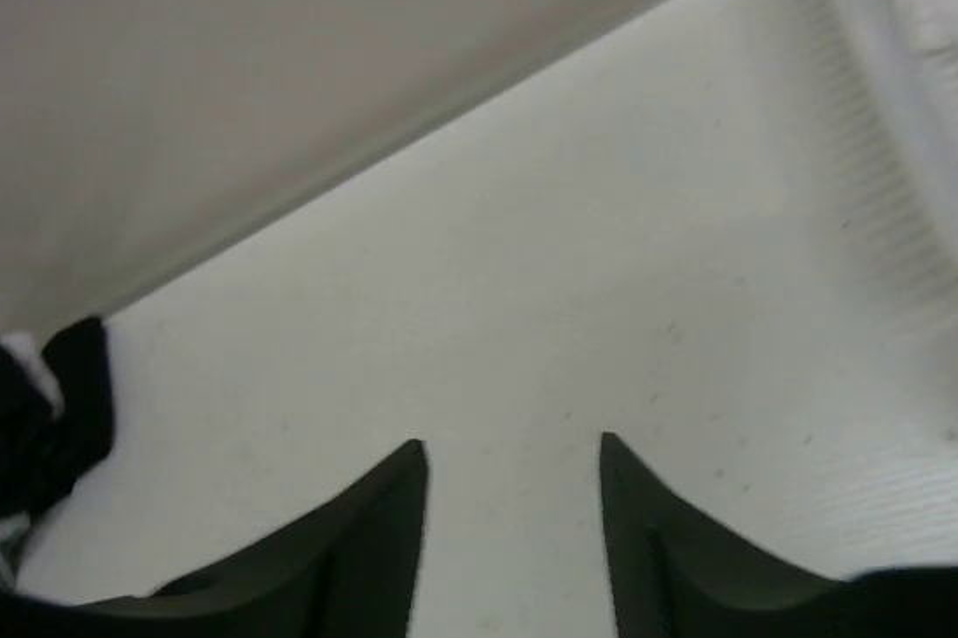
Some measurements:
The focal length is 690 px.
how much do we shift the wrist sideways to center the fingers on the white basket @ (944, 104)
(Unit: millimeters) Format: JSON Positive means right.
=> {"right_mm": 218}
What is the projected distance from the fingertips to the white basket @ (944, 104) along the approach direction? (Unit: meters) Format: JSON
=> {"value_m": 0.244}
